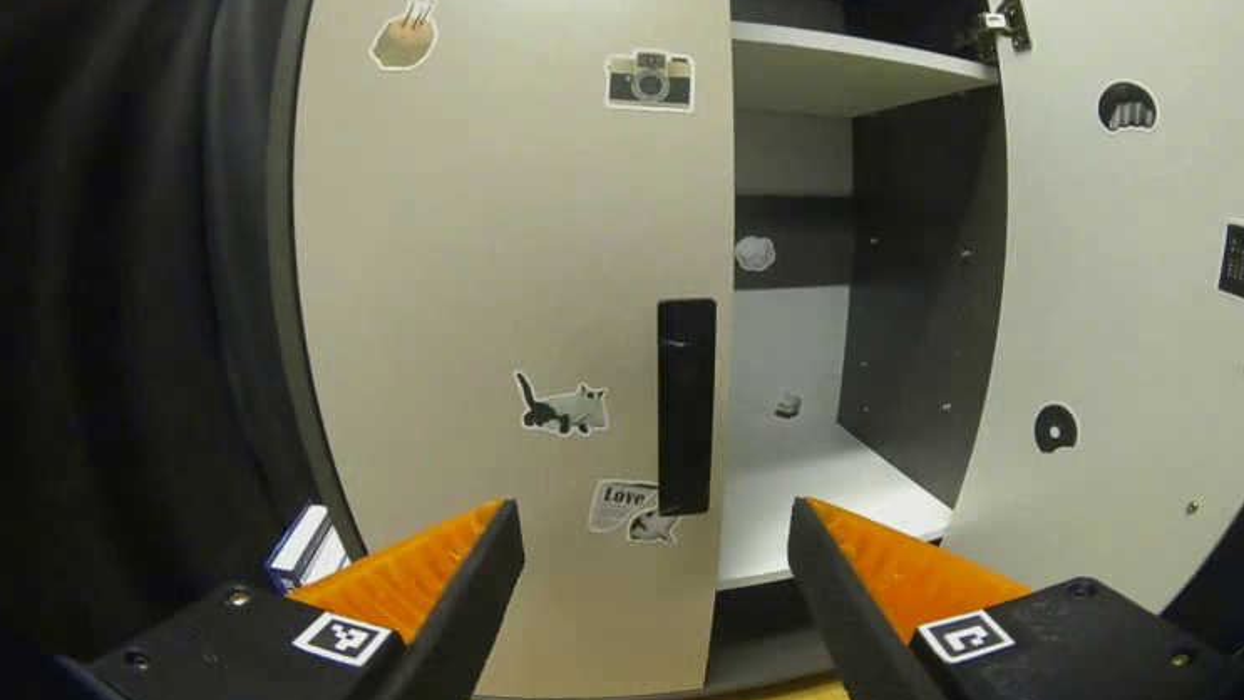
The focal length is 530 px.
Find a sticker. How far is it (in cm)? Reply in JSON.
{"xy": [570, 414], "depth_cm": 29.1}
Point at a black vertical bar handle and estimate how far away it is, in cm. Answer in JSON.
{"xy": [682, 313], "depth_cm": 26.4}
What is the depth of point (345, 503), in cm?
27.5
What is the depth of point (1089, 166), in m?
0.265
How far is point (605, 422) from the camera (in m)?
0.296
